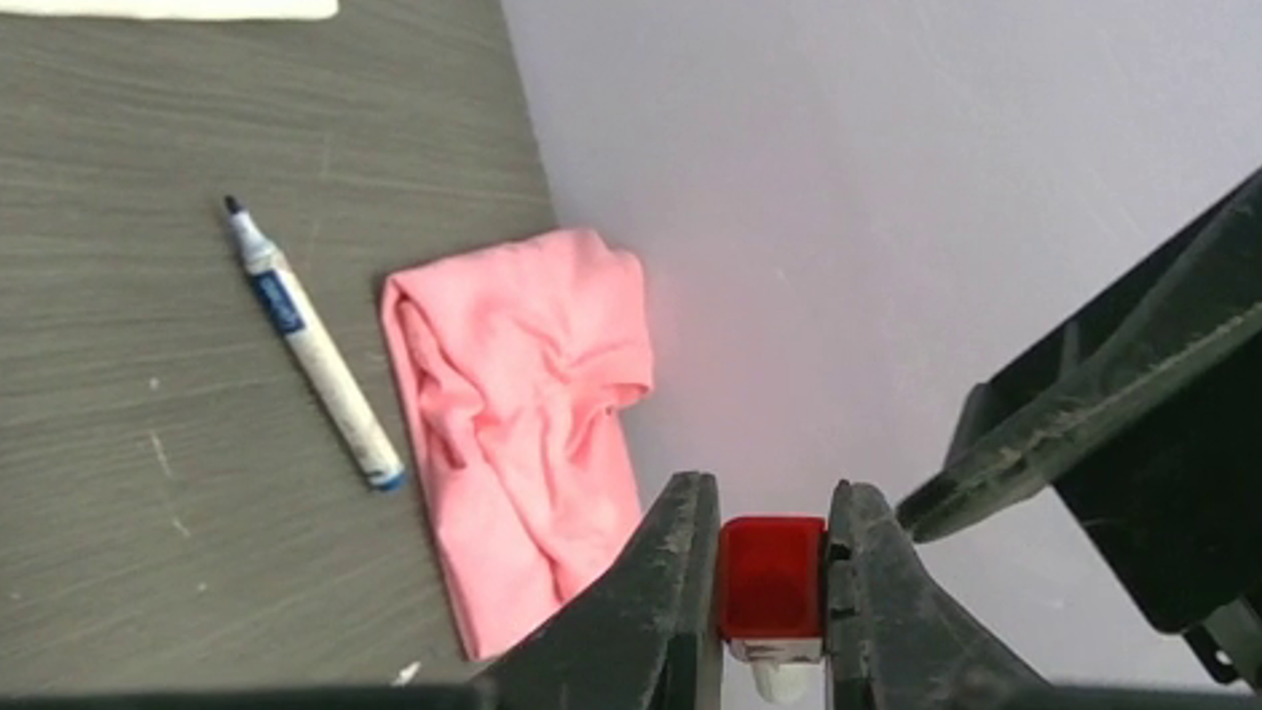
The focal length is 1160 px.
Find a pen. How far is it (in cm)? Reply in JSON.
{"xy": [277, 282], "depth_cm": 45.9}
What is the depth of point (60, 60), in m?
0.394
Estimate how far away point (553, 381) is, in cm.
64.2
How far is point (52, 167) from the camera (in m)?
0.380
